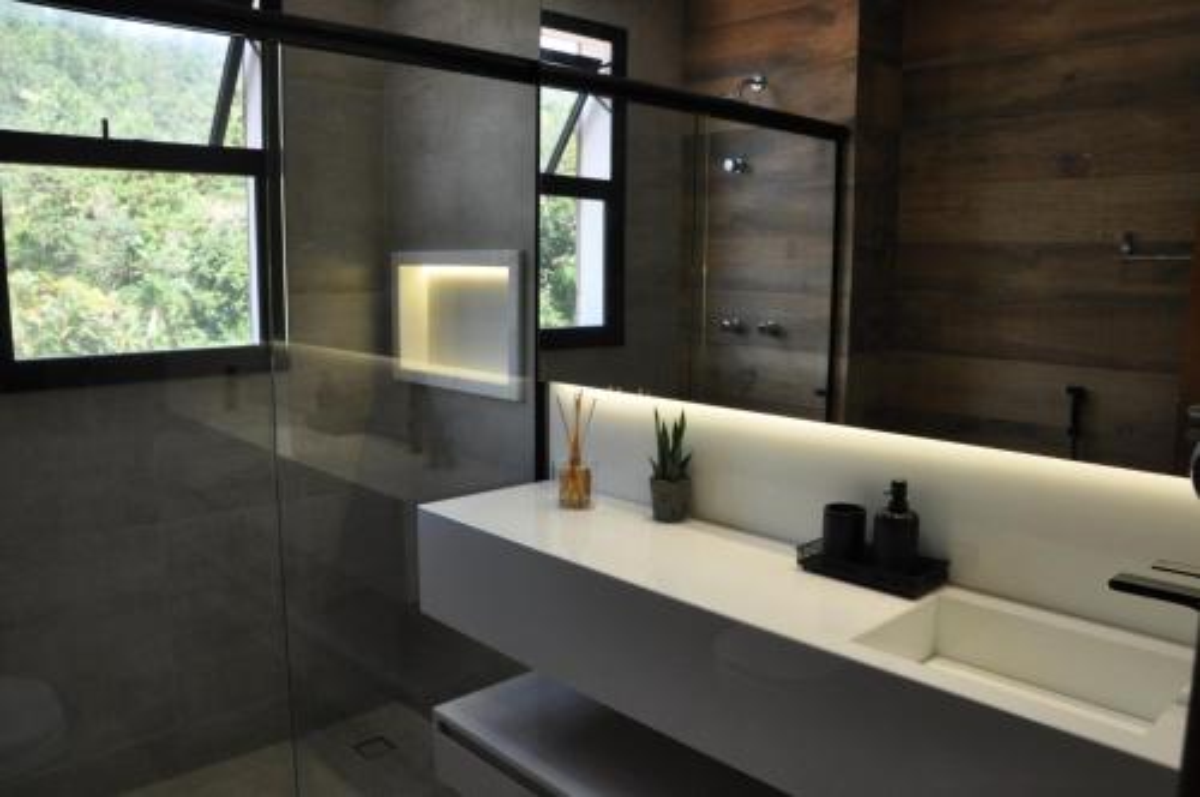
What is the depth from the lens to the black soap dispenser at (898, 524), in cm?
192.0
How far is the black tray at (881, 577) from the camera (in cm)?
191.3
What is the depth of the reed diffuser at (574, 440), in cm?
254.7
